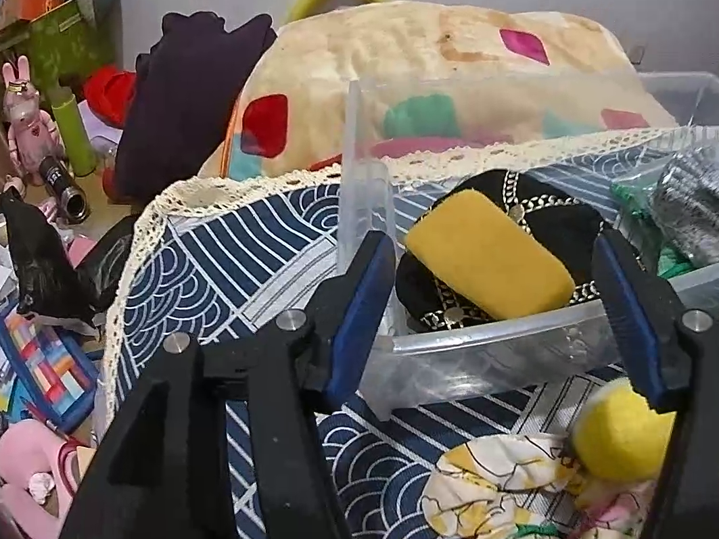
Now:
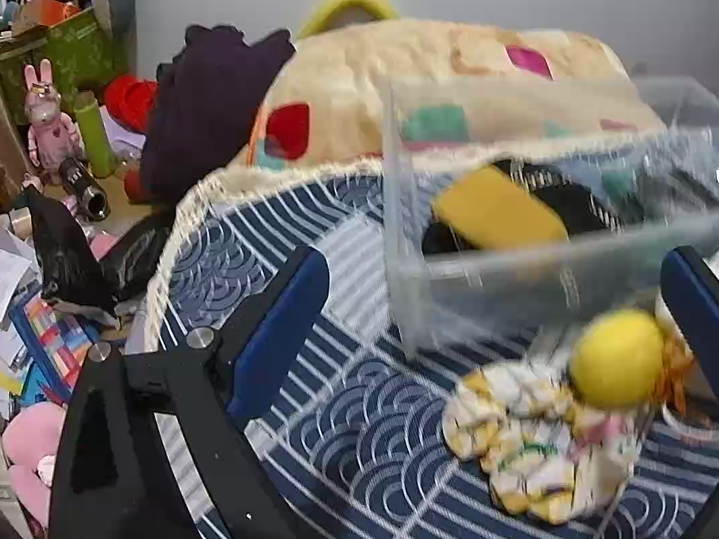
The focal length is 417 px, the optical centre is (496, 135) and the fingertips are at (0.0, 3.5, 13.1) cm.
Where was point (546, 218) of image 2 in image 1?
[545, 258]
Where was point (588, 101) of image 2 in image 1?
[588, 89]
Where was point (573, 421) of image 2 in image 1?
[576, 494]
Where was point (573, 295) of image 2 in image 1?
[579, 352]
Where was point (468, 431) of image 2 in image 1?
[452, 512]
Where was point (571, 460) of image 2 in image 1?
out of view
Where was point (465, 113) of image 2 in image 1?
[455, 105]
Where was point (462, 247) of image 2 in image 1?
[442, 290]
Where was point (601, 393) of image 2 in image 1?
[609, 469]
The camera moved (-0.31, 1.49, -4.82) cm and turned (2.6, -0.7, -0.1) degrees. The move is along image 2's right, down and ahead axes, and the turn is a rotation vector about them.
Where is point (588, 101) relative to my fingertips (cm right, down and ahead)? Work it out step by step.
In image 1: (588, 89)
Lens distortion: small
Without the rotation = (588, 89) rotated by (-2.6, 0.7, 0.1) degrees = (593, 108)
Shift in y = 108 - 101 = 7 px, too small to triangulate
Depth by eye ≈ 33.0 cm
Right of the camera ≈ 7.4 cm
Down from the camera ≈ -2.8 cm
Offset = (right, down, depth) - fingertips = (7.4, -2.8, 33.0) - (0.0, 3.5, 13.1) = (7.4, -6.3, 19.9) cm
Would closing now pinch that exact spot? no
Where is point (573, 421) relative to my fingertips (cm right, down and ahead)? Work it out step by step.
In image 1: (576, 494)
Lens distortion: too large to triangulate
Depth by eye ≈ 15.7 cm
Right of the camera ≈ 3.6 cm
Down from the camera ≈ 13.2 cm
Offset = (right, down, depth) - fingertips = (3.6, 13.2, 15.7) - (0.0, 3.5, 13.1) = (3.6, 9.7, 2.6) cm
Would closing now pinch that exact spot? no
